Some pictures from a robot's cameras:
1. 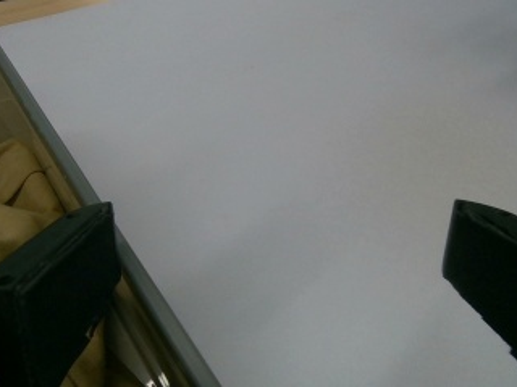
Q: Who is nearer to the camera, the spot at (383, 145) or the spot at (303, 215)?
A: the spot at (303, 215)
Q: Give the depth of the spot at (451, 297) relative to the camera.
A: 201 mm
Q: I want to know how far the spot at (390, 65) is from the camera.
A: 348 mm
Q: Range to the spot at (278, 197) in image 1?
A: 230 mm
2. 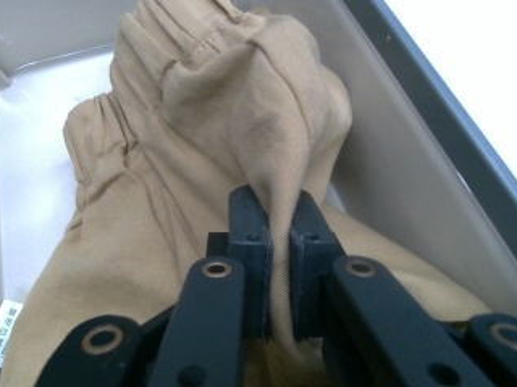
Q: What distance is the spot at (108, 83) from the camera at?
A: 214 mm
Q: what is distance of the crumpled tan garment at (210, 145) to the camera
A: 129 mm
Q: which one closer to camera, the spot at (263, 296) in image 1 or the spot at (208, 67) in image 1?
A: the spot at (263, 296) in image 1
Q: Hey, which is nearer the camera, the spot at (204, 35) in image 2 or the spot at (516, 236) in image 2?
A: the spot at (516, 236) in image 2
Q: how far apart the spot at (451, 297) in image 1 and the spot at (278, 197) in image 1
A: 115 mm
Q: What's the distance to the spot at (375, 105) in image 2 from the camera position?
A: 133 mm
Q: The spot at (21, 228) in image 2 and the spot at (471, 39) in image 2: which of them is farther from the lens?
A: the spot at (471, 39) in image 2
